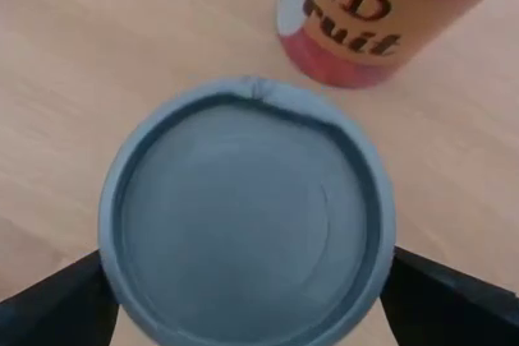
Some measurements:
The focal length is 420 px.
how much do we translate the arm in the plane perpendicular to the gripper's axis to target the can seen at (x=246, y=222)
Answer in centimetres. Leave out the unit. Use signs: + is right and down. -0.3, -1.5
